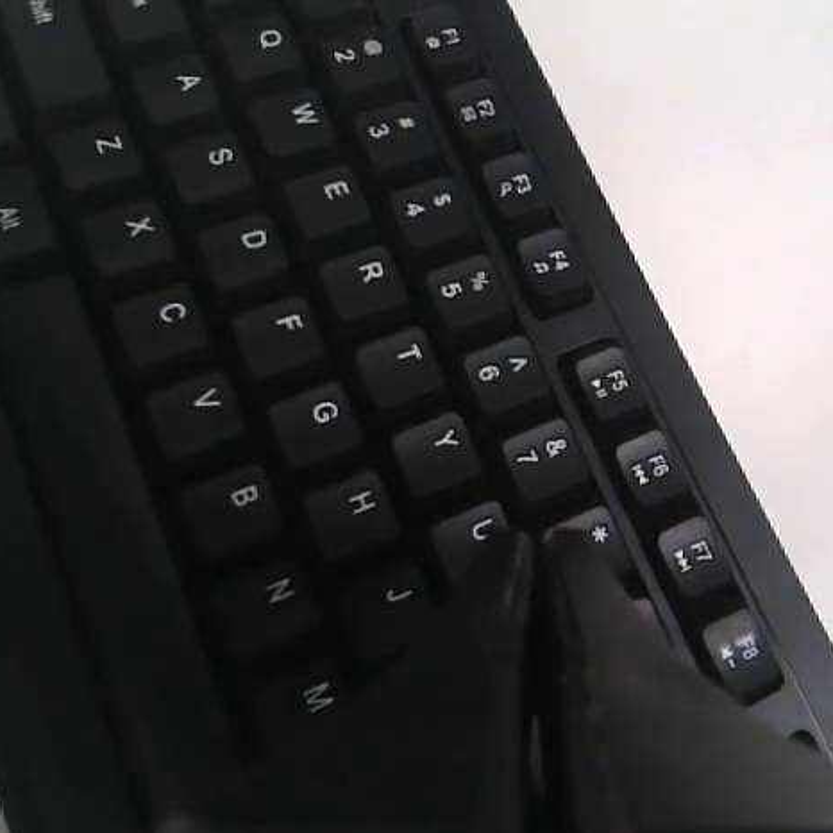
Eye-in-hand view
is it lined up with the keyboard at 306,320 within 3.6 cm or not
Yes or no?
No
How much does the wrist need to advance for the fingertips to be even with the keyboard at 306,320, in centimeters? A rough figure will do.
6 cm in the pointing direction.
